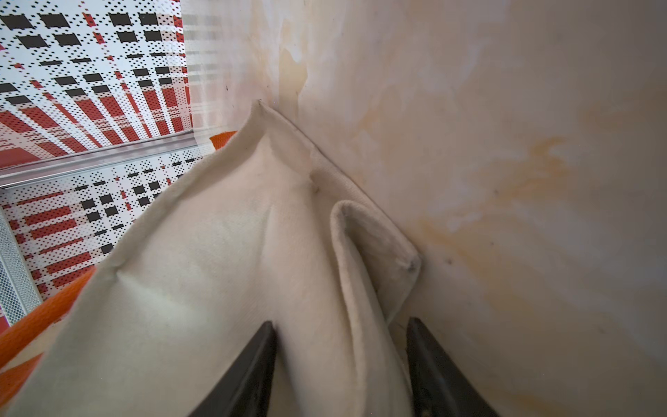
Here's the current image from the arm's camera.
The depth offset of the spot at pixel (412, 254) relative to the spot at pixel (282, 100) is -5.6 centimetres.
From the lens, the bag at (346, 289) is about 8.5 centimetres away.
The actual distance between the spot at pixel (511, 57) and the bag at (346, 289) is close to 7.8 centimetres.
